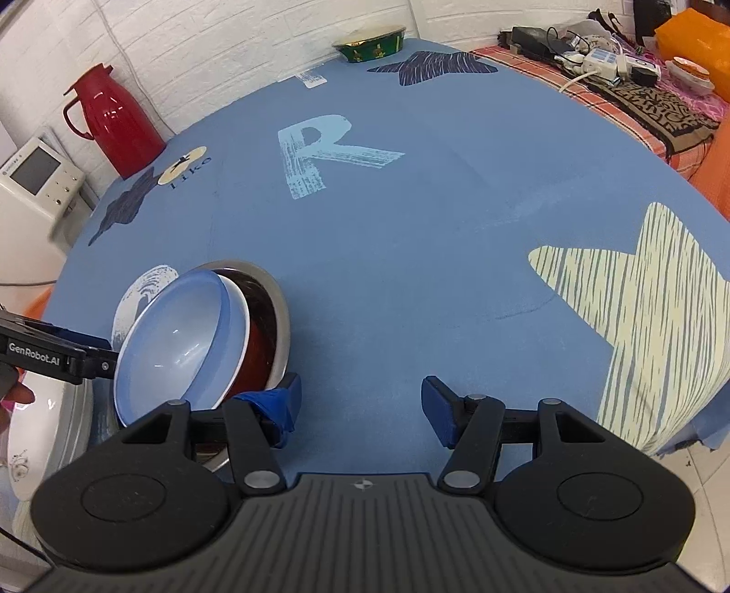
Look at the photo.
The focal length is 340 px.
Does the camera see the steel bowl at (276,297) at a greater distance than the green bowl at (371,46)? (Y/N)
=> N
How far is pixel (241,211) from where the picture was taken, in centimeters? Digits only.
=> 33.4
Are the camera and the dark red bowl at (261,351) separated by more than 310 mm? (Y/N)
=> N
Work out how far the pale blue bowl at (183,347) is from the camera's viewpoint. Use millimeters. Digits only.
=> 209
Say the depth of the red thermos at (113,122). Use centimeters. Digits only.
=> 52.9
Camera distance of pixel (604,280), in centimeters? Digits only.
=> 17.9
